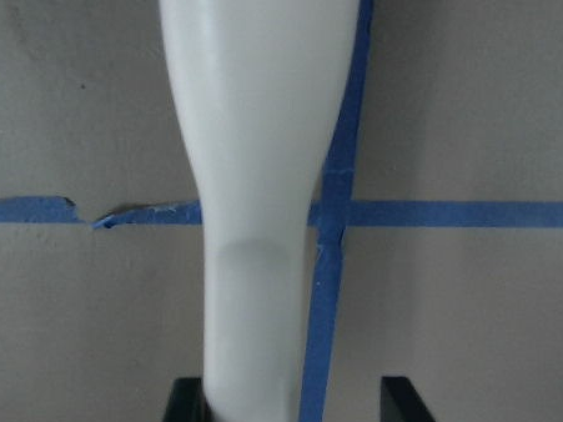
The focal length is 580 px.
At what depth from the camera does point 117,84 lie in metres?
0.163

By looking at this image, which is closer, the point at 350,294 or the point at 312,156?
the point at 312,156

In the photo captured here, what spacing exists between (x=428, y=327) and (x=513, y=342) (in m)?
0.034

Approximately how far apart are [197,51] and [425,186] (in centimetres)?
10.4

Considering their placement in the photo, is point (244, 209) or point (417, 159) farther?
point (417, 159)

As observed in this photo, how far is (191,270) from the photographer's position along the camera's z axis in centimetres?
19.7

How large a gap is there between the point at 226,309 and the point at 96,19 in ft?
0.291

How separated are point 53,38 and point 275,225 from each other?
0.089m

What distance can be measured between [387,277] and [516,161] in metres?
0.056

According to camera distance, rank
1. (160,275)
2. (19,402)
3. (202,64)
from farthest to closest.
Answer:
(19,402) → (160,275) → (202,64)

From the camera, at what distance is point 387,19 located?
159mm

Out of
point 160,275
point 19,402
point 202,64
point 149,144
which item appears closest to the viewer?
point 202,64

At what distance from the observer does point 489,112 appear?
0.176m

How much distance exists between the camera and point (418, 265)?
20.2cm

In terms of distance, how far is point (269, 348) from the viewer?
0.122m

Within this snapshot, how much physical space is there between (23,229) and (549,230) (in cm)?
17.4

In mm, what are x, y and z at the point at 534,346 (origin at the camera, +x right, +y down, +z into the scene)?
(95, 51, 225)

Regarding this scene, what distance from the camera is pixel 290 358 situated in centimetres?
12.6

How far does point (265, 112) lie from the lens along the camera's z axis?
0.106 metres

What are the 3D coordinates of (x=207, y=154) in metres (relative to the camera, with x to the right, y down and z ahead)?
(-0.014, -0.011, 0.111)

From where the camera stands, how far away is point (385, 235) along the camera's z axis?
0.639ft

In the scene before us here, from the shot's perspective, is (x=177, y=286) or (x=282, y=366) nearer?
(x=282, y=366)

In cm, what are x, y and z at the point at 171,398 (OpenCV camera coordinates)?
(-2.7, 4.6, 14.1)
